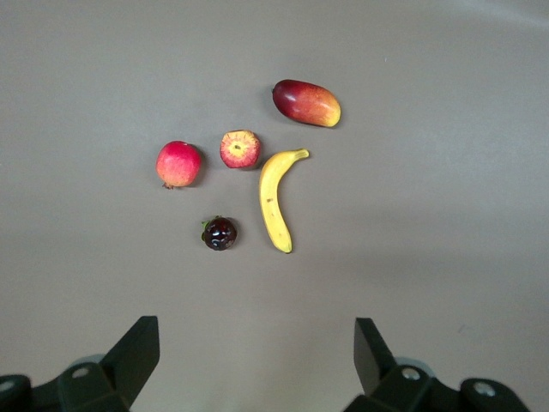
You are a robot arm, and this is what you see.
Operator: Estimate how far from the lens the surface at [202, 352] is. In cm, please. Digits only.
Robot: 67.7
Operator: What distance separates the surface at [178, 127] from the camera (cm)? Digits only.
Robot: 61.7
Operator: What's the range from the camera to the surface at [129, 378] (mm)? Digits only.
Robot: 122
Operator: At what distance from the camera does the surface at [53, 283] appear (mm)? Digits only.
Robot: 670
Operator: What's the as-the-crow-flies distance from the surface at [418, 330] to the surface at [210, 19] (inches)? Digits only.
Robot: 27.5
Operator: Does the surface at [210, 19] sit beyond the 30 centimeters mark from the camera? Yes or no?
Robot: yes
